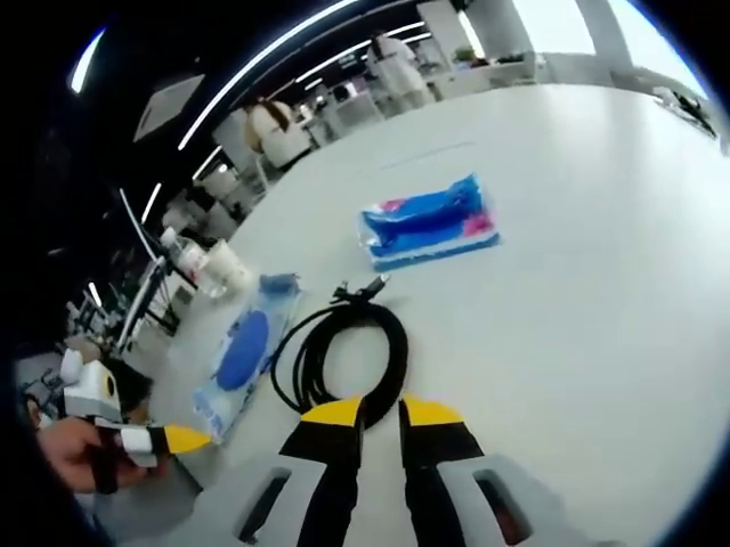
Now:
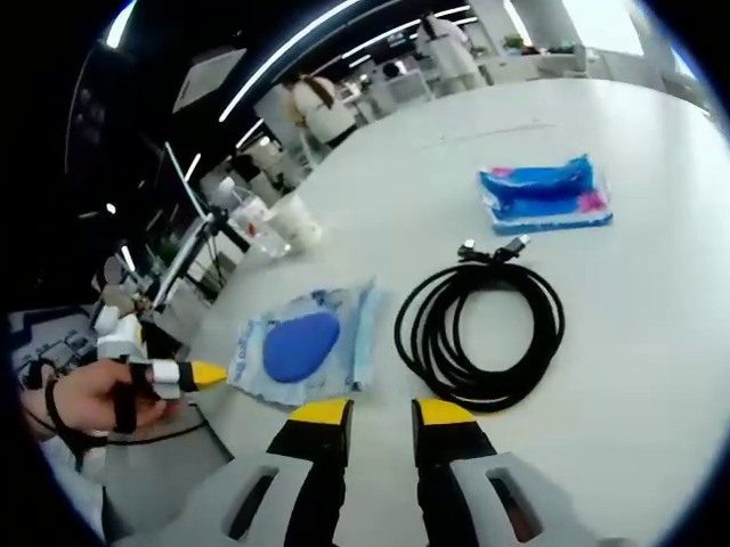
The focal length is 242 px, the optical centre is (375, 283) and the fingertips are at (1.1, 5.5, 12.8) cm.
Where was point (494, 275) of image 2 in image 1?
[360, 313]
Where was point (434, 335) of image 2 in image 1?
[309, 371]
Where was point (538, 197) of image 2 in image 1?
[423, 227]
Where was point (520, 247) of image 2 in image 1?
[380, 286]
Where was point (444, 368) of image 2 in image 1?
[315, 400]
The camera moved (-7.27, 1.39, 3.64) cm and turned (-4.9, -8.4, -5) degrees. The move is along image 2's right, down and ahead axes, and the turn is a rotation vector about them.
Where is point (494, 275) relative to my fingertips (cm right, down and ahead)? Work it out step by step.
Match in image 1: (360, 313)
Lens distortion: too large to triangulate
Depth ≈ 16.4 cm
Right of the camera ≈ 8.8 cm
Down from the camera ≈ -0.6 cm
From the fingertips = (right, down, depth) − fingertips = (8.8, -0.6, 16.4) − (1.1, 5.5, 12.8) = (7.7, -6.1, 3.6) cm
Between the fingers? no
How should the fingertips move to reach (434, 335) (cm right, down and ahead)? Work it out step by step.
Match in image 1: (309, 371)
Lens distortion: too large to triangulate
Depth ≈ 16.3 cm
Right of the camera ≈ 4.1 cm
Down from the camera ≈ 3.7 cm
From the fingertips = (right, down, depth) − fingertips = (4.1, 3.7, 16.3) − (1.1, 5.5, 12.8) = (3.0, -1.8, 3.5) cm
Between the fingers? no
